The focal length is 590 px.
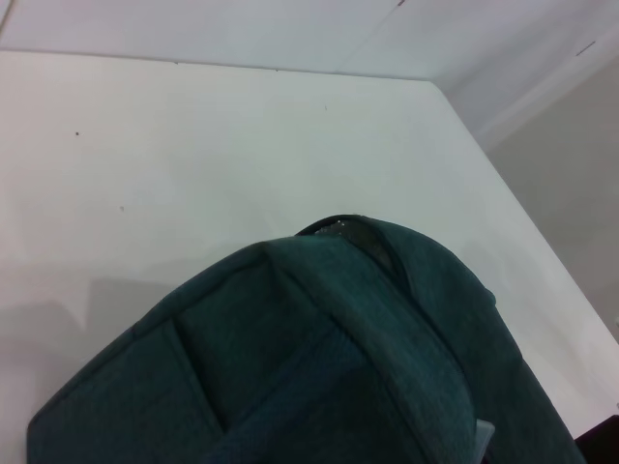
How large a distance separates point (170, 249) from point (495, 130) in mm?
1148

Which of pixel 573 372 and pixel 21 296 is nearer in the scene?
pixel 21 296

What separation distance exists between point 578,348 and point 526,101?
68.9cm

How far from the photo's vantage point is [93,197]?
1.224ft

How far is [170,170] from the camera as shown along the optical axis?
0.431 metres

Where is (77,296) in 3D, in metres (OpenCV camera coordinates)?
(-0.126, 0.035, 0.331)

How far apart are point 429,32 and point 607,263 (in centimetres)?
105.9

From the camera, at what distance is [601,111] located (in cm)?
138.6

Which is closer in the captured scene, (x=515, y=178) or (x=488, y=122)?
(x=488, y=122)

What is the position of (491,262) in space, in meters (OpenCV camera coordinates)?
(0.222, 0.033, 0.698)

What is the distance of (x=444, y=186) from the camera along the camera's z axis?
72.3 centimetres

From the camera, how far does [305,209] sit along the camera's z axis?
513 mm

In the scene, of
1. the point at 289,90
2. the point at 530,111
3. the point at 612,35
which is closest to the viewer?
the point at 289,90

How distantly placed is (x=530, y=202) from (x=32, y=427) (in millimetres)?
1460

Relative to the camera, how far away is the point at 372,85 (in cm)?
73.2

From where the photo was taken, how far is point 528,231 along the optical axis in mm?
815

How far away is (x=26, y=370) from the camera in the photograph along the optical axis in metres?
0.292

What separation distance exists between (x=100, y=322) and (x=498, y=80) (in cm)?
87.8

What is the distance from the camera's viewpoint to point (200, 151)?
0.463 meters

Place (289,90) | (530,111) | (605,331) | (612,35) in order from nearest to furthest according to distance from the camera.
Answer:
1. (289,90)
2. (605,331)
3. (612,35)
4. (530,111)

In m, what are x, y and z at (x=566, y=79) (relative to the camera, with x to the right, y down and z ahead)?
(0.560, -0.331, 1.269)

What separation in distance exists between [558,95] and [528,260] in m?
0.751

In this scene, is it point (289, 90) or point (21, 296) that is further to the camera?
point (289, 90)
